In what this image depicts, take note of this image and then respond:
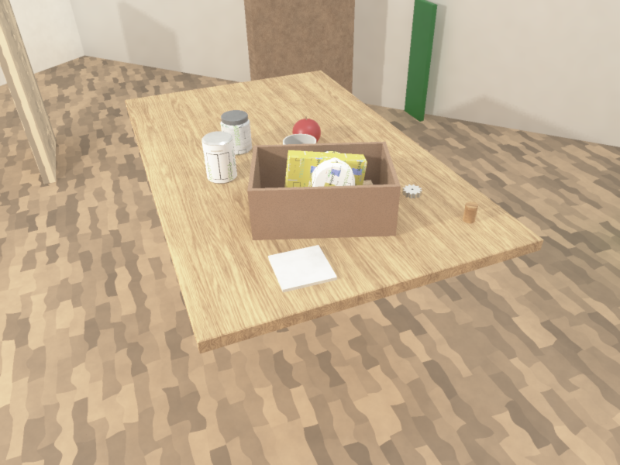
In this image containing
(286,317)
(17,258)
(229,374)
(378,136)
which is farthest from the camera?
(17,258)

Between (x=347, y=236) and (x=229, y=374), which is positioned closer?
(x=347, y=236)

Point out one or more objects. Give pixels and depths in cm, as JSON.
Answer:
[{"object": "cylinder", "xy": [470, 212], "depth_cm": 109.3}, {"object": "jar", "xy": [238, 129], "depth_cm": 134.0}, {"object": "tile", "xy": [301, 268], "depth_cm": 98.5}, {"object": "gear", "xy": [411, 191], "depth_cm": 119.5}]

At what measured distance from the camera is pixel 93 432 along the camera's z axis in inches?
59.35

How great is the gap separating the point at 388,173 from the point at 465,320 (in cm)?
96.2

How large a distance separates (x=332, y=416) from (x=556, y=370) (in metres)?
0.74

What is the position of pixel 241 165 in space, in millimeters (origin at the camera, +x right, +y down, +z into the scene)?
(-179, -175, 1341)

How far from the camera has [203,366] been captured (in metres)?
1.70

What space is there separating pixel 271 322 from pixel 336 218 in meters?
0.27

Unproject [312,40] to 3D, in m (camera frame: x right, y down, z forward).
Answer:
(0.015, -1.049, 2.810)

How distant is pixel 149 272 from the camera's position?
2.10 m

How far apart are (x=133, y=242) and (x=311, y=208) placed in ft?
4.80

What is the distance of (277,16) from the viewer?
2.67 m

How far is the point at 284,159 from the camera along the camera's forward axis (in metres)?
1.18

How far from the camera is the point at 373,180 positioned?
1.22 metres

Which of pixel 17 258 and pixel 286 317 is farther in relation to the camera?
pixel 17 258

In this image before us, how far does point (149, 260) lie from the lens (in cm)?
216.5

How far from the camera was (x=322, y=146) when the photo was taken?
1.16 metres
